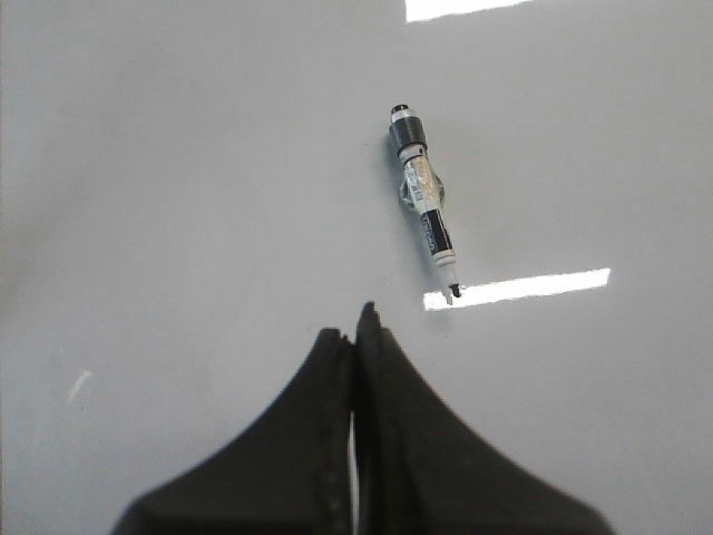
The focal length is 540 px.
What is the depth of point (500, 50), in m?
0.402
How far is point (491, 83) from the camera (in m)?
0.398
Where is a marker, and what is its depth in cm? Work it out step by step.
Position in the image: (421, 188)
Opposite edges: (406, 105), (435, 262)
Apparent span = sqrt((435 - 406)^2 + (262 - 105)^2) = 160 px
Actual span ≈ 11.0 cm
Distance = focal length * actual span / apparent span = 540 * 11.0 / 160 = 37.1 cm
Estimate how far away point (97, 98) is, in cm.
42.7
